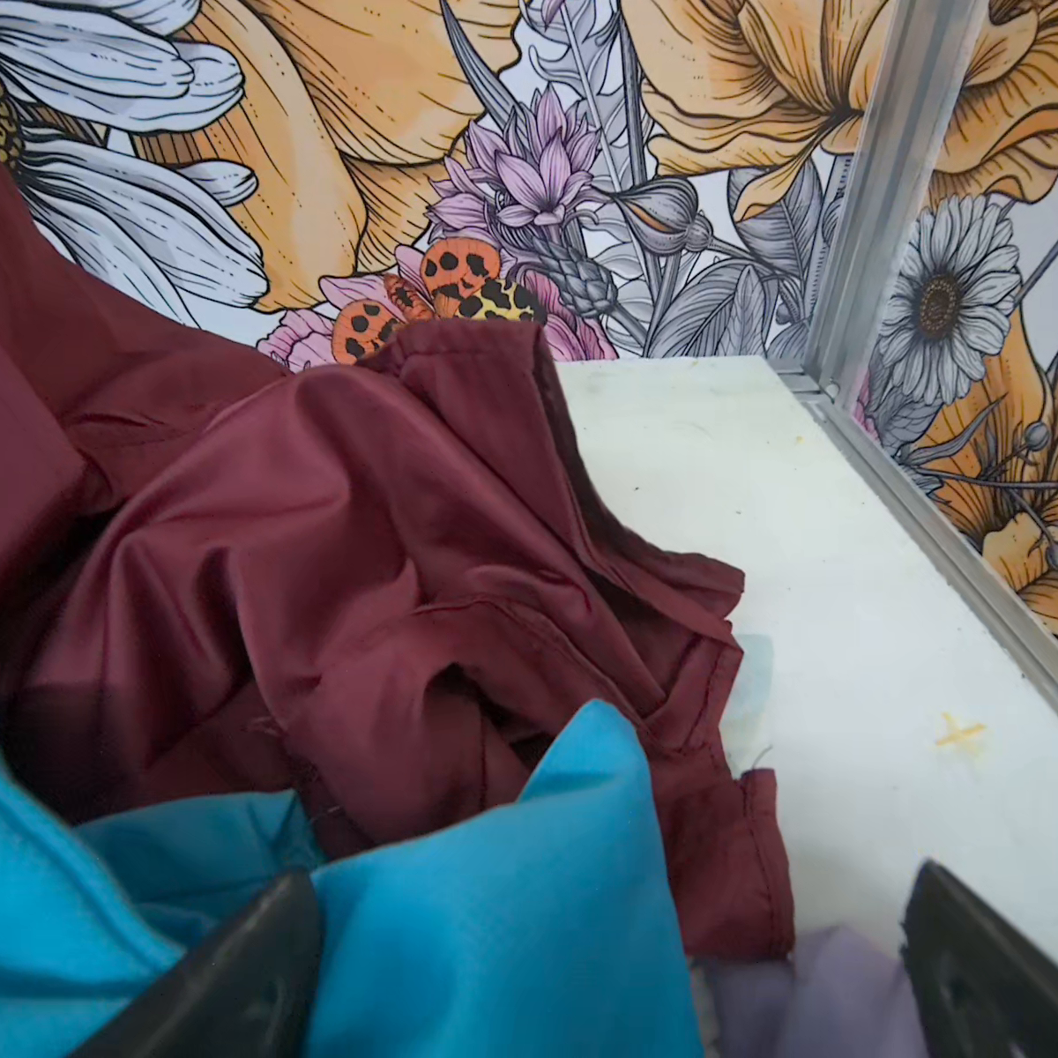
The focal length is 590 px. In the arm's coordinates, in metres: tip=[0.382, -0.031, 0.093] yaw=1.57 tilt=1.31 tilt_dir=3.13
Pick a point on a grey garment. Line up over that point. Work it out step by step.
Grey garment: at (831, 1001)
Spot straight below the gripper: (592, 1044)
Error right in the image ≈ 0.049 m
Error up in the image ≈ -0.002 m
Image right, in the arm's axes = (cos(yaw), sin(yaw)) = (cos(1.57), sin(1.57)) = (0.001, 1.000)
Image up, in the arm's axes = (-sin(yaw), cos(yaw)) = (-1.000, 0.001)
Move = error right · image right + error up · image up = 0.049 · (0.001, 1.000) + (-0.002) · (-1.000, 0.001) = (0.002, 0.049) m
Target = tip + move = (0.382, -0.031) + (0.002, 0.049) = (0.384, 0.018) m
Length of the move = √(0.002² + 0.049²) = 0.049 m
Lined up before the move (within 0.02 m)? 0.049 ≥ 0.02, so no
